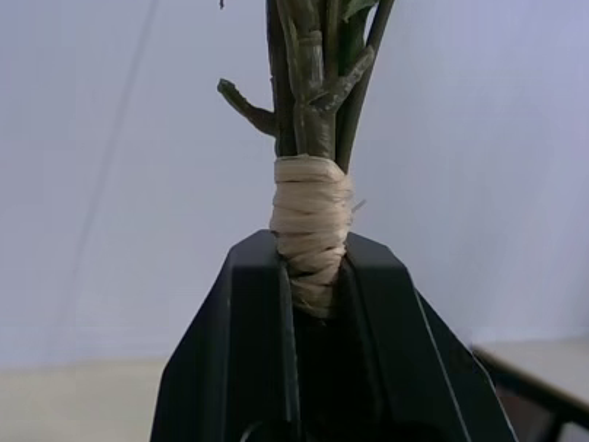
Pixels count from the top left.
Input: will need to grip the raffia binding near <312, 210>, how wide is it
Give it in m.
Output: 0.010 m
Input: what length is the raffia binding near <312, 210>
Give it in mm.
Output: 21 mm
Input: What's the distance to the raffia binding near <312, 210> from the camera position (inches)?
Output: 3.2 in
